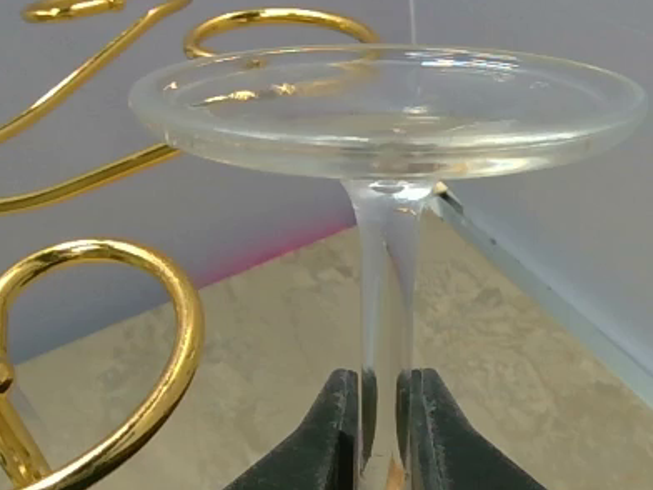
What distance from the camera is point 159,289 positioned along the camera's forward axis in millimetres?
646

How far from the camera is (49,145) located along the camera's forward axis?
1.835 ft

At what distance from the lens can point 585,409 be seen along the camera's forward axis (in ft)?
1.56

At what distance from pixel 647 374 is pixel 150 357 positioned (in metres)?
0.38

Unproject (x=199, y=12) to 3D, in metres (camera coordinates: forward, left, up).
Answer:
(0.558, 0.092, 0.169)

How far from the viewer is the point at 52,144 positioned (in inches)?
22.05

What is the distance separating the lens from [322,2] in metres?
0.60

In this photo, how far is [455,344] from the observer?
54.4 cm

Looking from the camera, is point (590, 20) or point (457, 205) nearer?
point (590, 20)

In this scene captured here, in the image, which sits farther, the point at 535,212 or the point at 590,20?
the point at 535,212

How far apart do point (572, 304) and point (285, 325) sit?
23.0 cm

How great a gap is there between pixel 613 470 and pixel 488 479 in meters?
0.40

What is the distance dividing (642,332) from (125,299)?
421 mm

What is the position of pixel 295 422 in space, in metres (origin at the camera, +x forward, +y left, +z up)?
(0.508, 0.021, -0.126)

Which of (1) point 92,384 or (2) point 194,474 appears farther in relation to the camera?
(1) point 92,384

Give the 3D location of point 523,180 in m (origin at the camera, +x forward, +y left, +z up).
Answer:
(0.579, -0.160, 0.051)

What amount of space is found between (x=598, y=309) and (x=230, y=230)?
0.32m

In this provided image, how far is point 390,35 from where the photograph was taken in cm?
63.8

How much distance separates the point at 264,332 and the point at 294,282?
63 millimetres

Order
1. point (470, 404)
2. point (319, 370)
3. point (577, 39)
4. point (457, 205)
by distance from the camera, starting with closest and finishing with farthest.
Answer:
1. point (577, 39)
2. point (470, 404)
3. point (319, 370)
4. point (457, 205)

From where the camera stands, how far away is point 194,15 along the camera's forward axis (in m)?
0.56

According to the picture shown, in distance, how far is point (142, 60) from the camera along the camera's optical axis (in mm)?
557

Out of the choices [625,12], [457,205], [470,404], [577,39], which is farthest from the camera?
[457,205]
